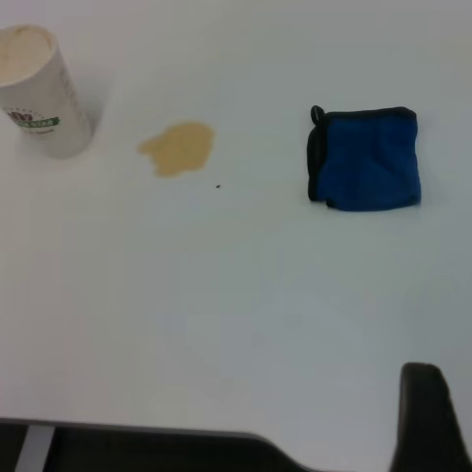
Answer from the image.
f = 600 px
- Is the cup farther from the camera than the stain, or is it the other way around?
- the stain
- How far should the jaws open to grab the stain? [cm] No need to be exact.
- 8 cm
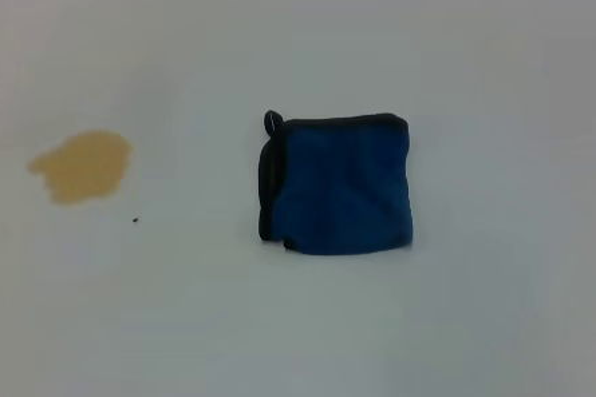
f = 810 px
- How far should the jaws open to grab the blue rag? [cm] No need to be exact.
- 11 cm
